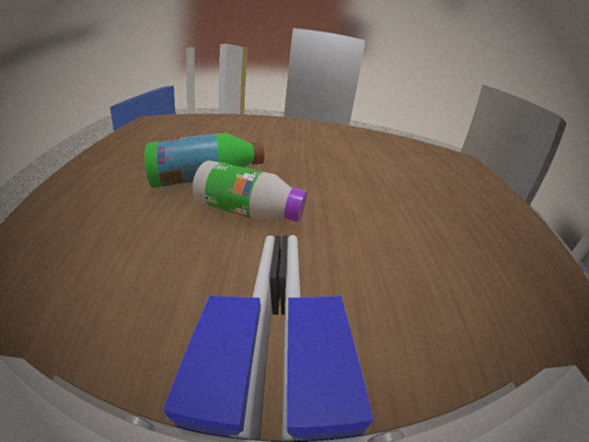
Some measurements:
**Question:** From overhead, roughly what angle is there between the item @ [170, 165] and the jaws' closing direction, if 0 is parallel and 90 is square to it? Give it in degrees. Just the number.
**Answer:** 20

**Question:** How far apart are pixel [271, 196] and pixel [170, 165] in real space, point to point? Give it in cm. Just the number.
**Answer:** 13

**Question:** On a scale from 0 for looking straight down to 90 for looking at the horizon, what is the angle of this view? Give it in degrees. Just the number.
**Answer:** 51

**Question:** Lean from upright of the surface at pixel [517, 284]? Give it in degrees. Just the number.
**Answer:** 90

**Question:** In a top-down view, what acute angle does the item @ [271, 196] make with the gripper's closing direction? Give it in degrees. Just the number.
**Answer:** 18

